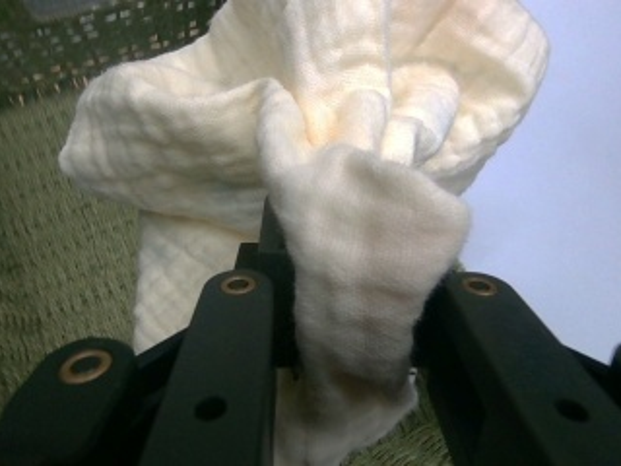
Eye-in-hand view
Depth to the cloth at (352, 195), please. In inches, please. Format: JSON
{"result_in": 3.1}
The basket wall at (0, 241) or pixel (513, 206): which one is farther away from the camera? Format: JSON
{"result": "pixel (513, 206)"}
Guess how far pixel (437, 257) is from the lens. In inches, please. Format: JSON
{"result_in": 3.0}
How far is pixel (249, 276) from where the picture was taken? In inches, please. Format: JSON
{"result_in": 3.2}
